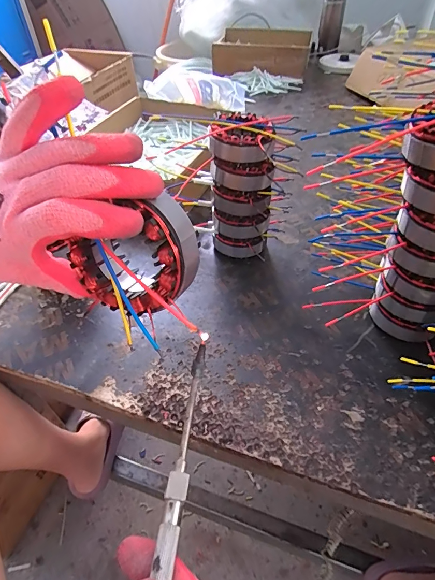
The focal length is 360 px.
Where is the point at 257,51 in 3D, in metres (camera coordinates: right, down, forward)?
(0.122, -0.734, 1.104)

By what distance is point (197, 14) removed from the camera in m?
1.32

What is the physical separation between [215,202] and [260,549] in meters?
0.72

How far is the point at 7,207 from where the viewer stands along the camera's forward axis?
0.20 metres

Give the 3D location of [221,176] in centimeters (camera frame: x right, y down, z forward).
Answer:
(0.6, -15.0, 47.5)

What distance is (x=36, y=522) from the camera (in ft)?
2.65

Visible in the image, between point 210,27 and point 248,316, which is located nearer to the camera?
point 248,316

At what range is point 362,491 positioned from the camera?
342 millimetres

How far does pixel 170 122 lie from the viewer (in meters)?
0.80

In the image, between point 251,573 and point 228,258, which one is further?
point 251,573

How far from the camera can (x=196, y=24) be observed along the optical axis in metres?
1.35

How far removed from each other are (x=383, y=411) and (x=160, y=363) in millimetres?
262

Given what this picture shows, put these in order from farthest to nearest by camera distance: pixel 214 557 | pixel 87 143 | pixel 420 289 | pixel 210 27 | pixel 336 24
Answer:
pixel 210 27
pixel 336 24
pixel 214 557
pixel 420 289
pixel 87 143

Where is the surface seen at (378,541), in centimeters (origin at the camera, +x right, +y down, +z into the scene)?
(34.2, 53.5, 76.3)

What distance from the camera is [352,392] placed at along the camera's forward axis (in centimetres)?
41.3

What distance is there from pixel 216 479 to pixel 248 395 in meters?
0.56

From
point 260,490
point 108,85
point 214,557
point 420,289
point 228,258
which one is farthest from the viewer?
point 108,85

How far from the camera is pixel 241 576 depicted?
73.6 cm

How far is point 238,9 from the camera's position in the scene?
130.8cm

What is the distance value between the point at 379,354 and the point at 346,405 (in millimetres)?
89

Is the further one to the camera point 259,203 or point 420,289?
point 259,203

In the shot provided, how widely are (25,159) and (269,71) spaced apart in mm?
1105

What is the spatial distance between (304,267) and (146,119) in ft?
1.70
